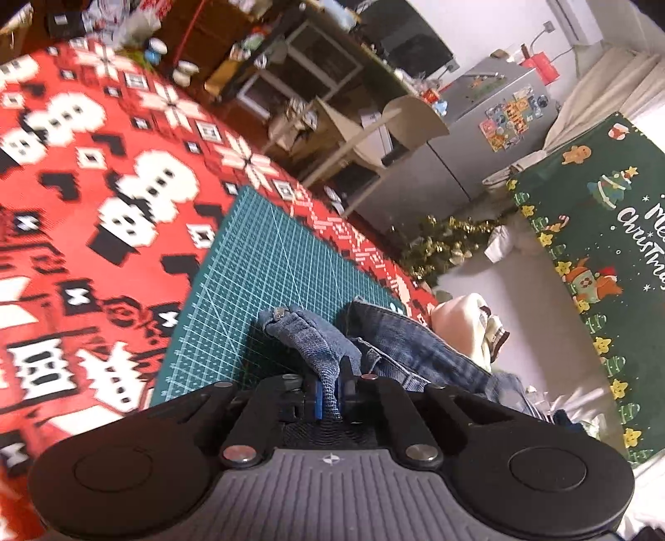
Question: Pixel [303, 77] is how far from the camera?
Answer: 5.0ft.

Question: Which one is less deep in the scene, the cutting mat at [266, 271] or pixel [342, 75]?
Answer: The cutting mat at [266, 271].

Question: what is distance between the cutting mat at [266, 271] and pixel [447, 112]
Answer: 5.6ft.

Question: Judging from the image, how far is pixel [439, 268] from pixel [342, 75]?
Answer: 4.2ft.

